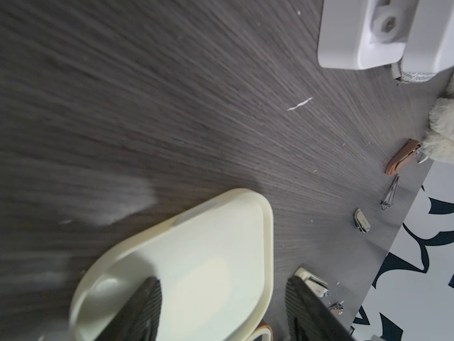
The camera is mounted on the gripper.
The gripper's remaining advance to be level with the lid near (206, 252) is 1.8 centimetres.
